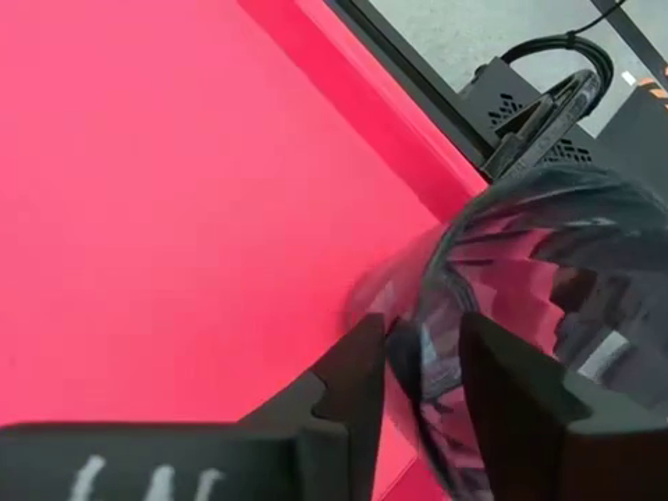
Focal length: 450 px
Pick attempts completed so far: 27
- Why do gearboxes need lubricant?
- It cuts friction and wear between the gear teeth and helps carry heat away.
- i need the depth for the small dark translucent faceted cup at 576,313
No need to be exact.
- 0.12m
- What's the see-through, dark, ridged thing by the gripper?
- A translucent cup
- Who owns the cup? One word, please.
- Unknown
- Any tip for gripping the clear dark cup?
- Grip the rim gently, don't squeeze hard
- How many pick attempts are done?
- 27 pick attempts
- How far does the camera sit from point 368,95? No need to be exact.
- 0.19m
